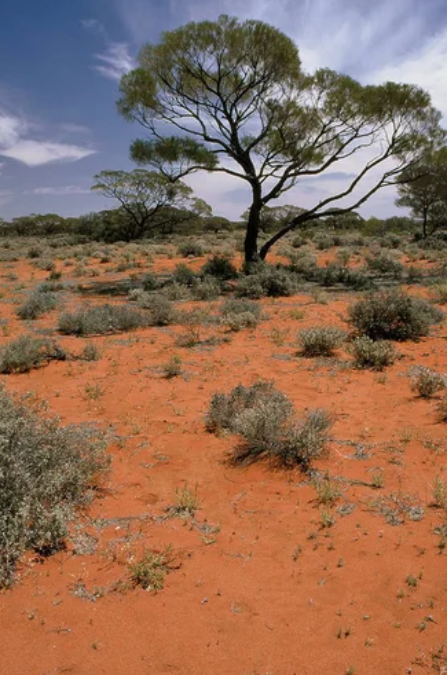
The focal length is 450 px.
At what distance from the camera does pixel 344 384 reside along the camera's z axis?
23.9 ft

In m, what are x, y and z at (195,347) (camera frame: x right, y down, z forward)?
(-0.58, 0.19, 9.58)

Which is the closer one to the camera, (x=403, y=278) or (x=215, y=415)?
(x=215, y=415)

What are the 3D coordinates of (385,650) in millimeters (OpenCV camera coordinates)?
(969, 1868, 2777)

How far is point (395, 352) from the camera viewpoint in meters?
8.38

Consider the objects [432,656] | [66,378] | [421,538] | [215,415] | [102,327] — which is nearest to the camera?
[432,656]

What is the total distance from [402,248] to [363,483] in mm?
28240

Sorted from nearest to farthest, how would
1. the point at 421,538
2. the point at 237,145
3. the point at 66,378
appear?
the point at 421,538 < the point at 66,378 < the point at 237,145

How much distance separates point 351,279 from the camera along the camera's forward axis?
57.5 feet

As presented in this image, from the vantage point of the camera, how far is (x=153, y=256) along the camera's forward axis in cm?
2738

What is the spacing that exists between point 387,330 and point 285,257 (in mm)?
15791

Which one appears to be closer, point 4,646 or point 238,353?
point 4,646

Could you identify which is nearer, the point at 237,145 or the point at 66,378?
the point at 66,378

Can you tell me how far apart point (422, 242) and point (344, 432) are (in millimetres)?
28226

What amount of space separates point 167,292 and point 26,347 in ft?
23.1

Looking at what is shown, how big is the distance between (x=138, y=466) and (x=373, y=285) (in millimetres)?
13658

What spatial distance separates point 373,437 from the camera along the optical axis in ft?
17.9

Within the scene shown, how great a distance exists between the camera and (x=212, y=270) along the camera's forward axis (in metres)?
19.2

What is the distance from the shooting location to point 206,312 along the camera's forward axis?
12.6 m

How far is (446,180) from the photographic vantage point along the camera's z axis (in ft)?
115

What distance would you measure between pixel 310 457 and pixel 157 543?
1953mm

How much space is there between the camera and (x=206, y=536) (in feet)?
12.8

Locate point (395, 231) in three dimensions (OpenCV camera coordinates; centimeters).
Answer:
(1804, -1116, 4681)
